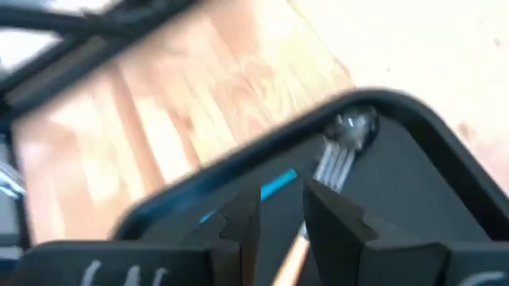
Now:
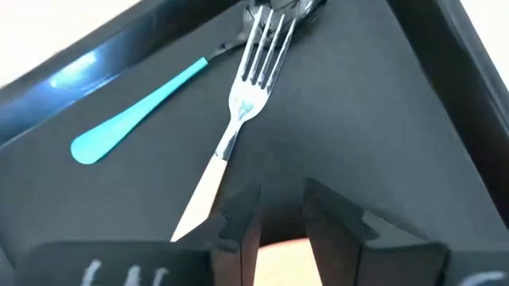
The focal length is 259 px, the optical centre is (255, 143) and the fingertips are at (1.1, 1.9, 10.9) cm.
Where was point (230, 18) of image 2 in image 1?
[311, 147]
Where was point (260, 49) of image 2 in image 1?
[330, 167]
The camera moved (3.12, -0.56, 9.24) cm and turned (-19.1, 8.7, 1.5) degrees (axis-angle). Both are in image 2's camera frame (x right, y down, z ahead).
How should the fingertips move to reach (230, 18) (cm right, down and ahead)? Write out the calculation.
Match in image 1: (311, 147)
Lens distortion: small
Without the rotation = (311, 147) rotated by (19.1, -8.7, -1.5) degrees = (271, 57)
Parallax in x = 271 − 230 = 41 px
Pixels from centre = 271 − 255 = 16 px
Depth = (focal length × move right − pixels from centre × move ahead) ÷ parallax = (259 × 3.12 − 16 × 9.24) ÷ 41 = (808.08 − 147.84) ÷ 41 = 660.24 ÷ 41 = 16.1 cm
Right of the camera = (x − centre x) × depth ÷ focal length = (230 − 255) × 16.1 ÷ 259 = -1.6 cm
Down from the camera = (y − centre y) × depth ÷ focal length = (18 − 143) × 16.1 ÷ 259 = -7.8 cm
Offset = (right, down, depth) − fingertips = (-1.6, -7.8, 16.1) − (1.1, 1.9, 10.9) = (-2.7, -9.7, 5.2) cm
Would closing now pinch that exact spot? no
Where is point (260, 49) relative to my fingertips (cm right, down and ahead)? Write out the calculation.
Match in image 1: (330, 167)
Lens distortion: small
Without the rotation = (330, 167) rotated by (19.1, -8.7, -1.5) degrees = (289, 78)
Parallax in x = 289 − 260 = 29 px
Pixels from centre = 289 − 255 = 34 px
Depth = (focal length × move right − pixels from centre × move ahead) ÷ parallax = (259 × 3.12 − 34 × 9.24) ÷ 29 = (808.08 − 314.16) ÷ 29 = 493.92 ÷ 29 = 17.0 cm
Right of the camera = (x − centre x) × depth ÷ focal length = (260 − 255) × 17.0 ÷ 259 = 0.3 cm
Down from the camera = (y − centre y) × depth ÷ focal length = (49 − 143) × 17.0 ÷ 259 = -6.2 cm
Offset = (right, down, depth) − fingertips = (0.3, -6.2, 17.0) − (1.1, 1.9, 10.9) = (-0.8, -8.1, 6.1) cm
Would closing now pinch that exact spot? no
